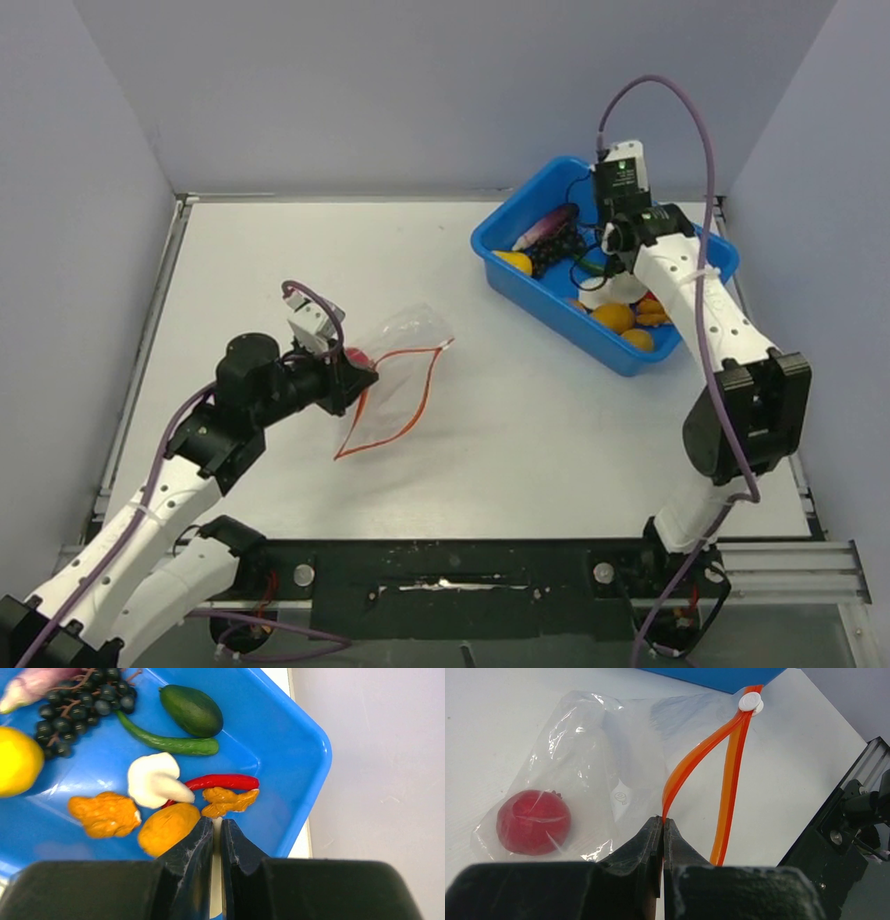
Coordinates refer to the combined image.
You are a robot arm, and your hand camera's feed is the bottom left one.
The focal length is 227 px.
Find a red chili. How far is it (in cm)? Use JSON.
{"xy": [222, 780], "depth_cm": 34.8}
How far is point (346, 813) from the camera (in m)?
0.414
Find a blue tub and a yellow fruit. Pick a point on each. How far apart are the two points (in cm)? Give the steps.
Blue tub: at (294, 730), depth ≈ 31.3 cm
Yellow fruit: at (16, 760), depth ≈ 22.7 cm
Offset in the image plane ≈ 31.3 cm
Depth offset = 31.3 − 22.7 = 8.6 cm
Total distance = √(offset in the image plane² + depth offset²) = √(31.3² + 8.6²) = 32.5 cm
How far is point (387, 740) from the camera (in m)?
0.344
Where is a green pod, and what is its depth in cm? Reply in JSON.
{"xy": [168, 743], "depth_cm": 31.8}
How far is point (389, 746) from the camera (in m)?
0.344
